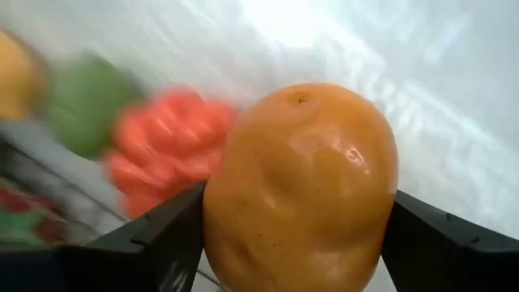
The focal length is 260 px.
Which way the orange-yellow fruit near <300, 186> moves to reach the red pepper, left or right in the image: left.
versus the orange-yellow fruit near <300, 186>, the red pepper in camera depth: farther
